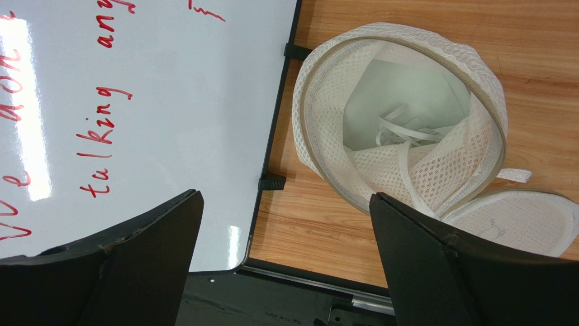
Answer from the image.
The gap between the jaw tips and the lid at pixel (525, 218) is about 25.2 centimetres.
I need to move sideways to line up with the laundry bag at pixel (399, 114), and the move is 11.7 centimetres to the right.
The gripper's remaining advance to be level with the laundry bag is 14.7 centimetres.
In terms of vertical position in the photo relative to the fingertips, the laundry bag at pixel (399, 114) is further up.
